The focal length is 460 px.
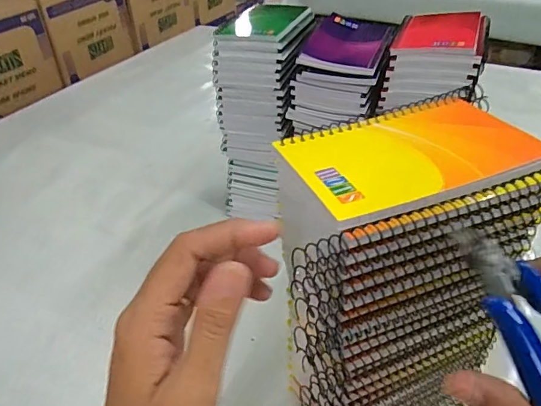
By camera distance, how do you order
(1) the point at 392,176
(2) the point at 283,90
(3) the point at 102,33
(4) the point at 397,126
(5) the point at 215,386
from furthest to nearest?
(3) the point at 102,33
(2) the point at 283,90
(4) the point at 397,126
(1) the point at 392,176
(5) the point at 215,386

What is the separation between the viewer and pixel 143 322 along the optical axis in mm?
195

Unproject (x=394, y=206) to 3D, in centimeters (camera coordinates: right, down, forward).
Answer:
(5.9, 0.2, 21.7)

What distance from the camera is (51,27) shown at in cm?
136.9

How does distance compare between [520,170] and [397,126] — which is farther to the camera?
[397,126]

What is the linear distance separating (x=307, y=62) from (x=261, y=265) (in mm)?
334

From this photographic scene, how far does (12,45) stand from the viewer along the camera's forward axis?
1284mm

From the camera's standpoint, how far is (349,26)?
1.919ft

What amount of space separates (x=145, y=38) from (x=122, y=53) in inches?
4.75

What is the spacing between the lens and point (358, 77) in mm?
493

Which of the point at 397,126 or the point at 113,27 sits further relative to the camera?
the point at 113,27

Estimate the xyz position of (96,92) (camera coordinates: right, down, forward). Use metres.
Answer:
(-0.448, -0.285, 1.174)

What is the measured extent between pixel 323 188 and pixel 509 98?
3.165 ft

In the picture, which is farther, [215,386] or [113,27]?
[113,27]

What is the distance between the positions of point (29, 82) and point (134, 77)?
0.344 metres

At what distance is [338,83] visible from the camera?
504 millimetres

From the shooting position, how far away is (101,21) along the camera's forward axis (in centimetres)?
150.7

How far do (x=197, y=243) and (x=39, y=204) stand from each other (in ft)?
2.259

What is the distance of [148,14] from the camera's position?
1.652 metres

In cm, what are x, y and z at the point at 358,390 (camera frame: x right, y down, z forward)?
(5.7, 12.0, 29.2)

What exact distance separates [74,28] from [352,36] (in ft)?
3.814

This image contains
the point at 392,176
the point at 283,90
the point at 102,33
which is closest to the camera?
the point at 392,176

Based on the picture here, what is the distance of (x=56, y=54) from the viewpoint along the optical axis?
4.595 feet
